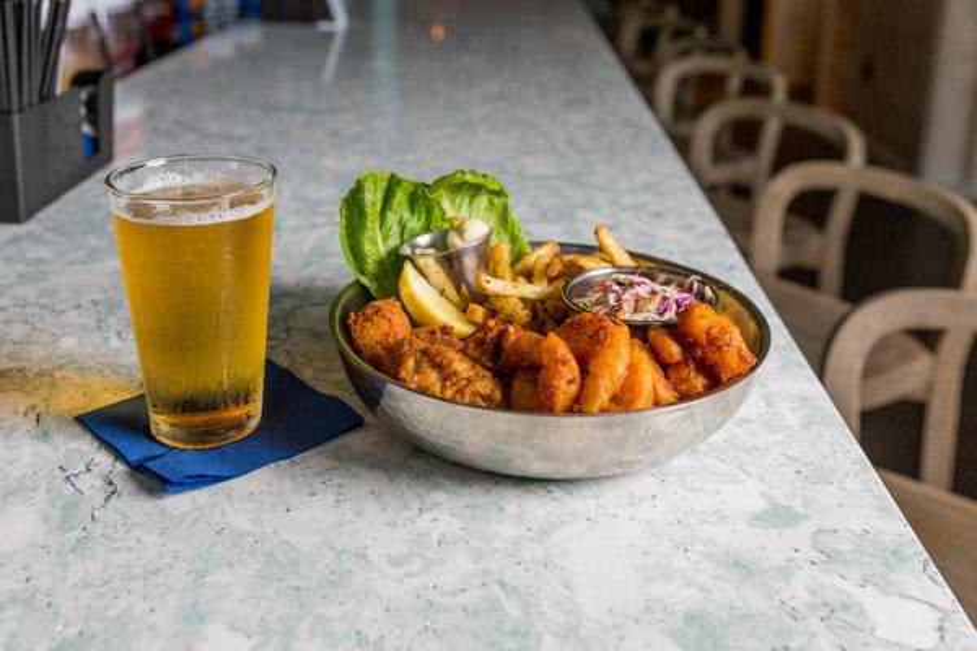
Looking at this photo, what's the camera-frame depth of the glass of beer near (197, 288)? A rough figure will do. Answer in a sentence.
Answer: The scene depth at the glass of beer near (197, 288) is 873 millimetres.
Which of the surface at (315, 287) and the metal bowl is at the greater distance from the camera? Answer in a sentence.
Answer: In terms of distance to the camera, between the surface at (315, 287) and the metal bowl the larger belongs to the surface at (315, 287).
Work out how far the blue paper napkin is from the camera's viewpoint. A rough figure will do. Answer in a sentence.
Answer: From the lens, the blue paper napkin is about 896 millimetres away.
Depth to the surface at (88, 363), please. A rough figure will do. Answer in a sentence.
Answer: From the lens, the surface at (88, 363) is about 1017 millimetres away.
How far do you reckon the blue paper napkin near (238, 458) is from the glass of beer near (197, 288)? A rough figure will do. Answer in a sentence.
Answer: As the crow flies, the blue paper napkin near (238, 458) to the glass of beer near (197, 288) is 92 millimetres.
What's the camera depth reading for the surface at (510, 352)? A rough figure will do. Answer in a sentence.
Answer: The depth of the surface at (510, 352) is 883 millimetres.
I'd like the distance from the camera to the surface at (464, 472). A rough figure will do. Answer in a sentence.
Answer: The distance between the lens and the surface at (464, 472) is 896 millimetres.
